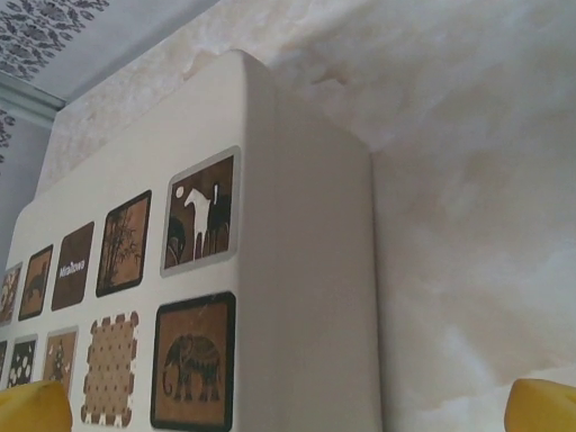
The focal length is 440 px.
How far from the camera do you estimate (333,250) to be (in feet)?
0.55

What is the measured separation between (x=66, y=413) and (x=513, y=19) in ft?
0.68

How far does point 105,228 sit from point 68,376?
2.58 inches

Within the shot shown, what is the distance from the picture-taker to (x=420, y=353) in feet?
0.56

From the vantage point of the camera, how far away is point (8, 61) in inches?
23.27

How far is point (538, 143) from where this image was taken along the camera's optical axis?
0.535 ft

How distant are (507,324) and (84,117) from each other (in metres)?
0.52

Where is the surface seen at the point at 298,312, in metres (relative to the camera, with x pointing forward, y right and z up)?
(0.142, 0.003, -0.031)

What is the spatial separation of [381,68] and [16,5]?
1.481ft

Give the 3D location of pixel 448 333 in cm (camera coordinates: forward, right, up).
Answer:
(16.6, 6.1, -4.5)

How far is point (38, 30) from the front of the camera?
51.8cm

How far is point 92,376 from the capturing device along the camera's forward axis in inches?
6.69

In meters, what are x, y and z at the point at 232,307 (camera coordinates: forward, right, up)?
(0.124, -0.016, -0.026)

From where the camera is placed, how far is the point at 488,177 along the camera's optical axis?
0.17 meters

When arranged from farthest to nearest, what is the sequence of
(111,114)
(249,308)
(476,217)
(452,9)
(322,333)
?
1. (111,114)
2. (452,9)
3. (476,217)
4. (322,333)
5. (249,308)

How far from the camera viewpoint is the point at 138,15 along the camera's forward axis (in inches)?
18.36

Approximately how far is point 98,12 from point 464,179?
0.45 metres

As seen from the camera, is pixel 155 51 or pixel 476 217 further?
pixel 155 51

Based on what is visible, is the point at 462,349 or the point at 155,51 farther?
the point at 155,51

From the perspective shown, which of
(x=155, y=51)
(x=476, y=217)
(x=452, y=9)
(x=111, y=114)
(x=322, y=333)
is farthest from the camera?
(x=111, y=114)

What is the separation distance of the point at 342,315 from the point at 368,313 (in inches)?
0.76

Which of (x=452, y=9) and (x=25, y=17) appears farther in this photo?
(x=25, y=17)

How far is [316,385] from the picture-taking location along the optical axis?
14.0 cm
